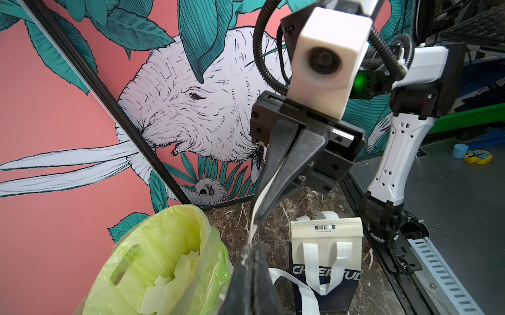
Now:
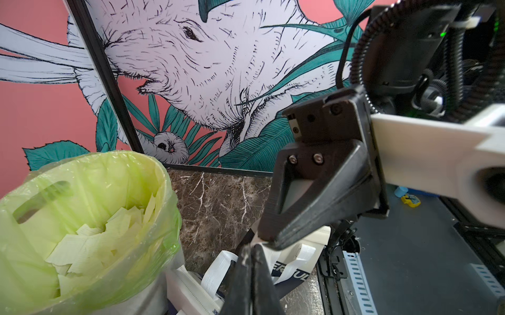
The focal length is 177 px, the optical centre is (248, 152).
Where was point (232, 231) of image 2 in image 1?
[283, 250]
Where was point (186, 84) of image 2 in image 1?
[205, 134]
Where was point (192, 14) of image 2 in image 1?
[192, 82]
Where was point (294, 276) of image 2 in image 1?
[346, 277]
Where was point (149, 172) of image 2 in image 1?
[192, 217]
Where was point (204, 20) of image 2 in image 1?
[202, 82]
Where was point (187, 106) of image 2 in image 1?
[211, 151]
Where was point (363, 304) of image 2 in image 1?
[453, 296]
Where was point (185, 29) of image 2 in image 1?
[190, 95]
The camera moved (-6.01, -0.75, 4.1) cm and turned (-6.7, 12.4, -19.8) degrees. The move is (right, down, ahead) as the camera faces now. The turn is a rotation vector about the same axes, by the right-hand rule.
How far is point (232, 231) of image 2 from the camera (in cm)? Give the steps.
In image 1: (283, 250)
Lens distortion: small, but non-square pixels can throw off triangulation
Depth ≈ 57.3 cm
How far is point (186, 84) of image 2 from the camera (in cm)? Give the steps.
In image 1: (205, 134)
Lens distortion: small
Without the rotation = (205, 134) rotated by (6.7, -12.4, 19.8) degrees = (174, 89)
Parallax in x = 174 − 186 = -12 px
Pixels from centre = 174 − 248 = -74 px
Depth = (focal length × move right − pixels from centre × move ahead) / parallax = (177 × (-6.01) − (-74) × 4.1) / (-12) = (-1063.77 − (-303.4)) / (-12) = -760.37 / (-12) = 63.4 cm
